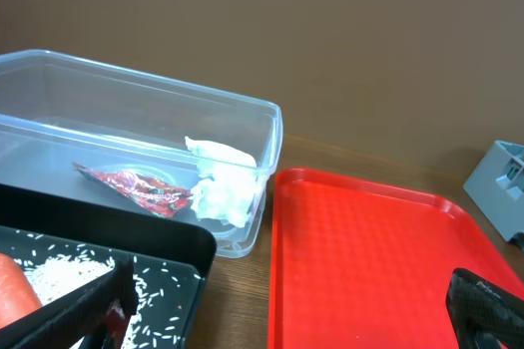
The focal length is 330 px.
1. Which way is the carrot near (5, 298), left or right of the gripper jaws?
left
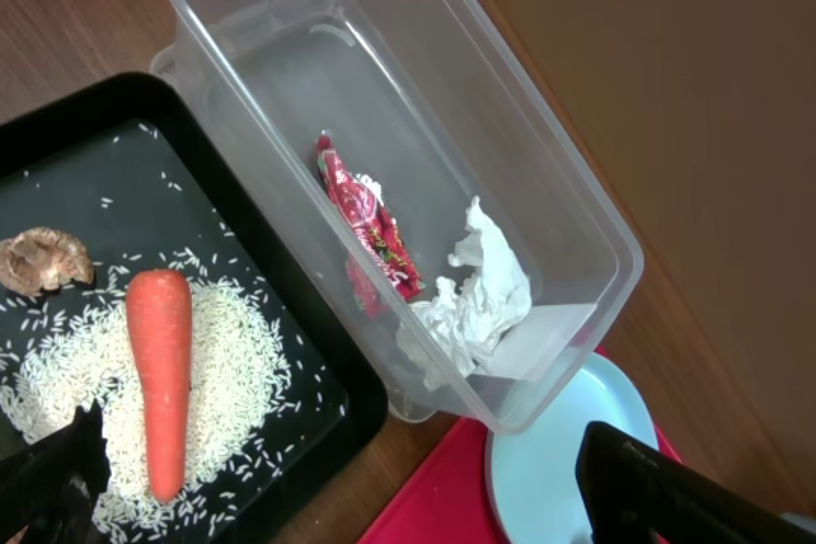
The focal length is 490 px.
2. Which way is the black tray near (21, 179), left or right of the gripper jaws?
left
